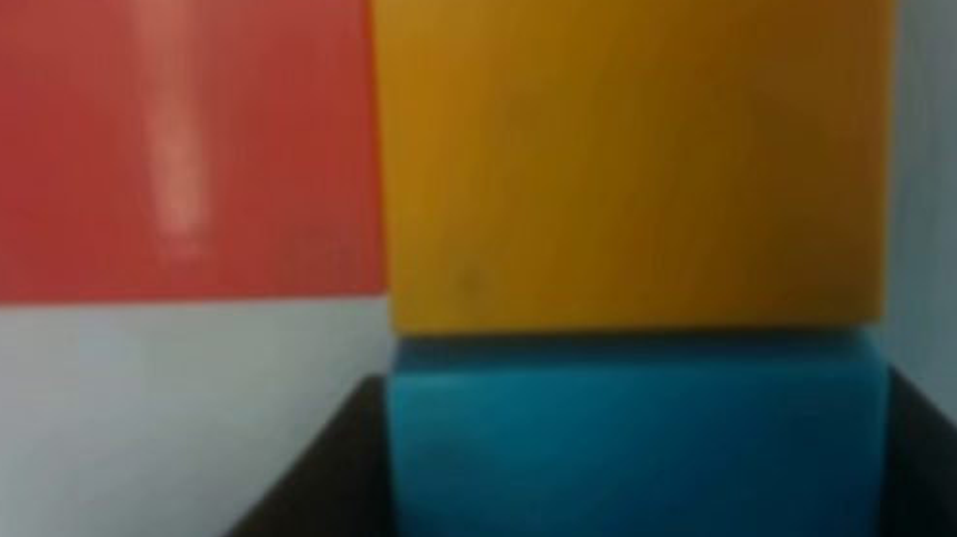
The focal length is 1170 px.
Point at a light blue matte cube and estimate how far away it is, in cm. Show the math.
Position in the image: (630, 470)
Edge pixels: (391, 461), (882, 461)
Apparent span = 882 − 391 = 491 px
Actual span ≈ 4.0 cm
Distance from the camera = focal length × actual span / apparent span = 1170 × 4.0 / 491 = 9.5 cm
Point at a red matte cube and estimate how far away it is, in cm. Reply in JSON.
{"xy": [158, 35], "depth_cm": 9.8}
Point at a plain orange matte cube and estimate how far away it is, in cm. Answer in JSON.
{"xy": [630, 62], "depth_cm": 9.7}
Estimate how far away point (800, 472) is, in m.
0.10
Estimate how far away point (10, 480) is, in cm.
13.6
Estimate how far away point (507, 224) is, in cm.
10.0
